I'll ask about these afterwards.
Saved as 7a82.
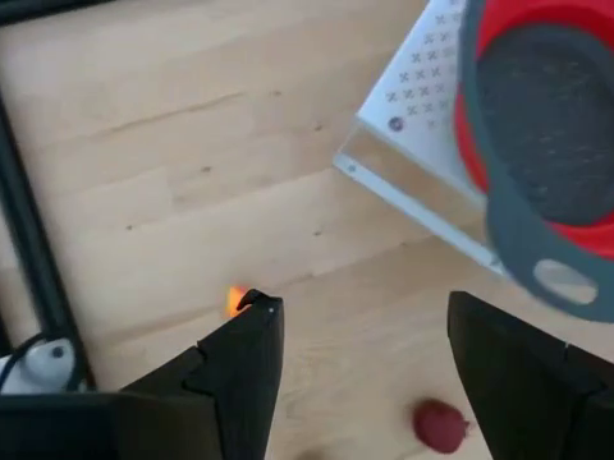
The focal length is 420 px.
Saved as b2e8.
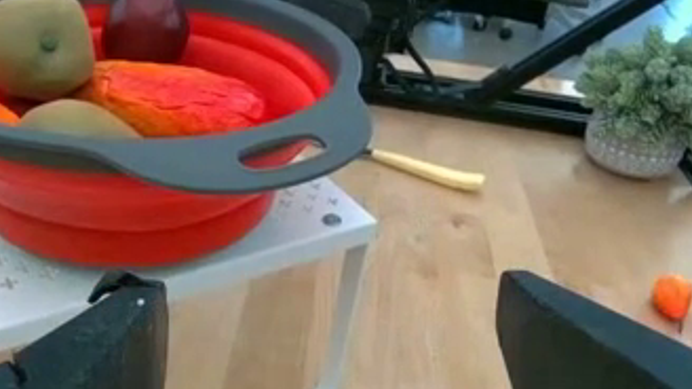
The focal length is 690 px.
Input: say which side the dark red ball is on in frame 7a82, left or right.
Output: right
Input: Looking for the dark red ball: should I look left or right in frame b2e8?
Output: left
